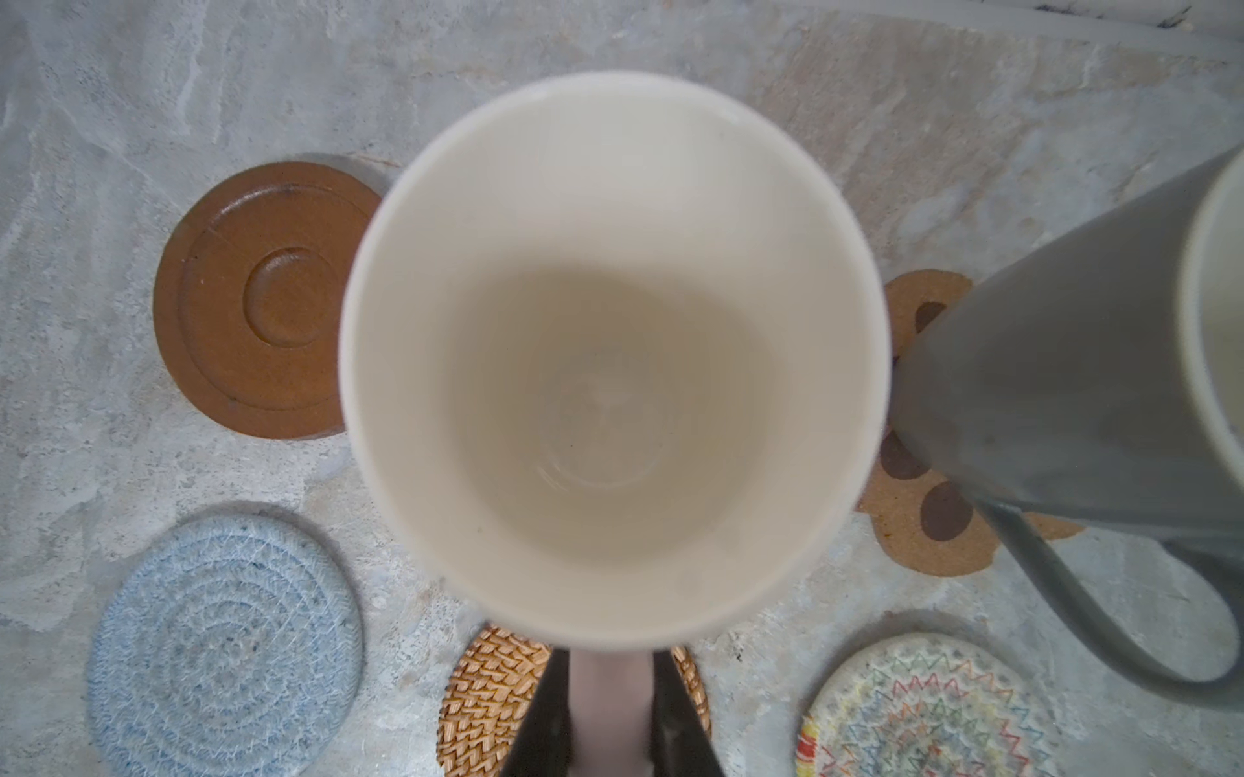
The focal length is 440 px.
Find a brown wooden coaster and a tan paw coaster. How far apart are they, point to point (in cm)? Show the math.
Brown wooden coaster: pixel (253, 273), depth ≈ 18.5 cm
Tan paw coaster: pixel (935, 535), depth ≈ 17.7 cm
Difference in the image plane ≈ 30.1 cm
Depth difference = 18.5 - 17.7 = 0.8 cm
Straight-line distance = √(difference in the image plane² + depth difference²) = √(30.1² + 0.8²) = 30.1 cm
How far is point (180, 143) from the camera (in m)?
0.198
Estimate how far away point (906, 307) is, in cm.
18.4
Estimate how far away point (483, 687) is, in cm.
17.5
